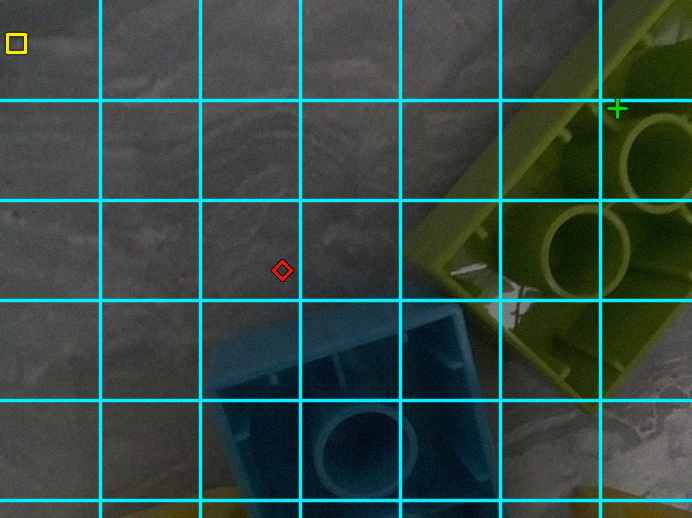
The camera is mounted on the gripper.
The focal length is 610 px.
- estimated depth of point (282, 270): 9.3 centimetres
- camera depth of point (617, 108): 9.2 centimetres
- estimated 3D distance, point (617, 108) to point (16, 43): 8.6 centimetres
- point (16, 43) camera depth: 8.5 centimetres
